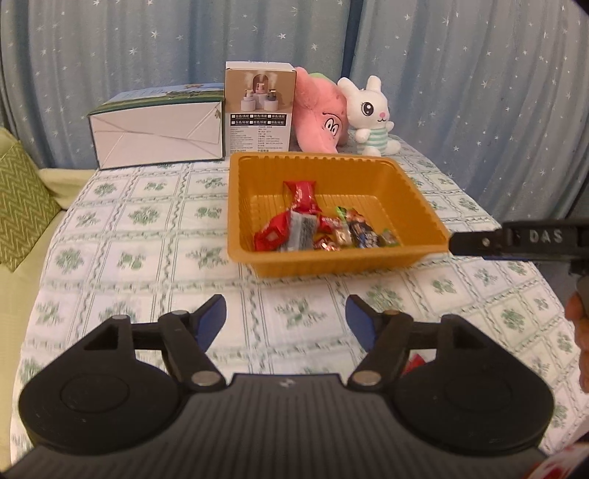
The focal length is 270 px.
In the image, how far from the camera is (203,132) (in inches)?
18.43

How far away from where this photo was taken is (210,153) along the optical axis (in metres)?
0.499

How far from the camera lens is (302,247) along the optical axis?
1.065ft

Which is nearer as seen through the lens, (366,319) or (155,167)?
(366,319)

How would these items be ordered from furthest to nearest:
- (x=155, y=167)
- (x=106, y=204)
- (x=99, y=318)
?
1. (x=155, y=167)
2. (x=106, y=204)
3. (x=99, y=318)

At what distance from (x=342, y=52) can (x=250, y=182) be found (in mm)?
485

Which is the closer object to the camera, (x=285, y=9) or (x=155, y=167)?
(x=155, y=167)

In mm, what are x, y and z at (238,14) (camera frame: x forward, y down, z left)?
(569, -598, 131)

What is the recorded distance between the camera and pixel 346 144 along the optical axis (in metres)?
0.627

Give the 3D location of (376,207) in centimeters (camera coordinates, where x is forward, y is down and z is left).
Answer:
(43.4, -4.3, -14.7)

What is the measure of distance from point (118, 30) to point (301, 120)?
691 millimetres

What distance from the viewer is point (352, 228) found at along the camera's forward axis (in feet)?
1.192

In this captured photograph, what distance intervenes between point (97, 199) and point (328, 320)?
412mm

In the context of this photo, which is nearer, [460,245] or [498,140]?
[460,245]

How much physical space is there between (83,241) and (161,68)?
0.618m

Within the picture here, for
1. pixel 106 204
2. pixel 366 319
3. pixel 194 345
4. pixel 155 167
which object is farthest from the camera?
pixel 155 167

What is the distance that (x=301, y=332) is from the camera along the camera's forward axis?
0.866ft

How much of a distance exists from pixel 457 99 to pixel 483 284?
0.680 m

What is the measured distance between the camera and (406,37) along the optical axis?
1.796ft

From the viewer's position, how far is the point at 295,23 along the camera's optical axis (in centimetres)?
58.5

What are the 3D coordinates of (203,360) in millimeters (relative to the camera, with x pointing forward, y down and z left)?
(68, 35, 23)

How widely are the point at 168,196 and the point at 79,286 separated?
20.4 centimetres

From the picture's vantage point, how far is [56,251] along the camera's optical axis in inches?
11.53
